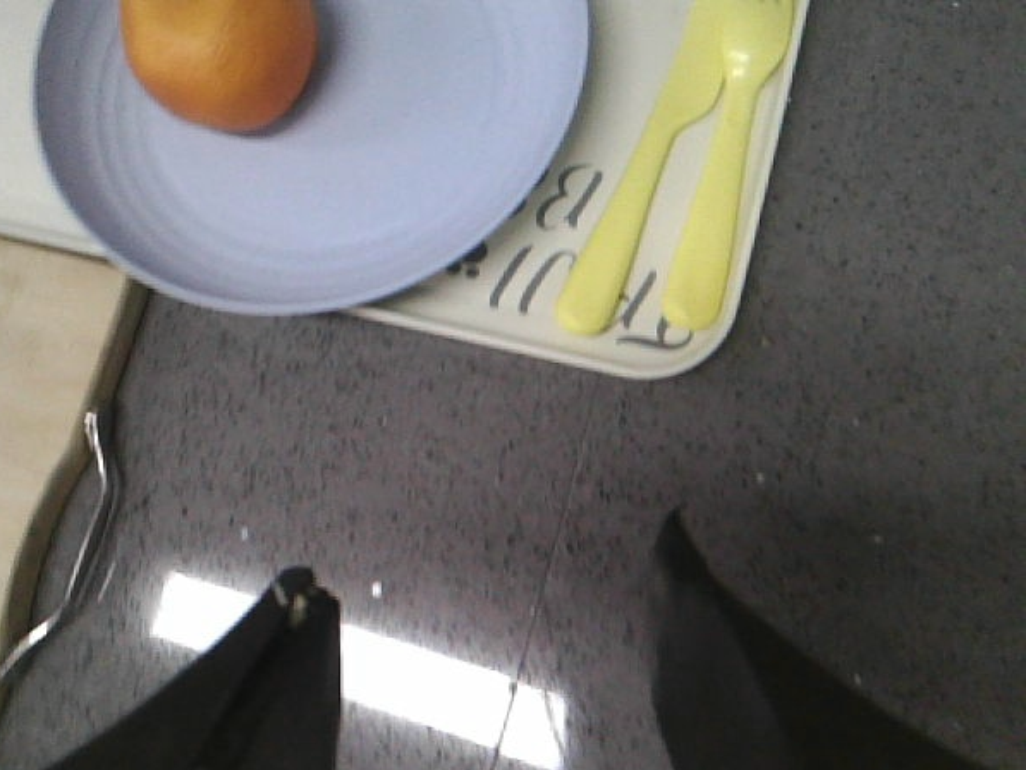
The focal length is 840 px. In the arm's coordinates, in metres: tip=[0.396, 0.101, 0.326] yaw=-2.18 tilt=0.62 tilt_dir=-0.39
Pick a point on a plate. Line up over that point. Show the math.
Plate: pixel (432, 116)
Going straight down, the gripper lands at: (576, 609)
Error right in the image ≈ -0.050 m
Error up in the image ≈ 0.202 m
Image right, in the arm's axes = (cos(yaw), sin(yaw)) = (cos(-2.18), sin(-2.18)) = (-0.572, -0.820)
Image up, in the arm's axes = (-sin(yaw), cos(yaw)) = (0.820, -0.572)
Move = error right · image right + error up · image up = -0.050 · (-0.572, -0.820) + 0.202 · (0.820, -0.572) = (0.194, -0.075) m
New position = tip + move = (0.396, 0.101) + (0.194, -0.075) = (0.590, 0.026) m
Length of the move = √(0.194² + (-0.075)²) = 0.208 m
Lined up already (within 0.02 m)? 0.208 ≥ 0.02, so no
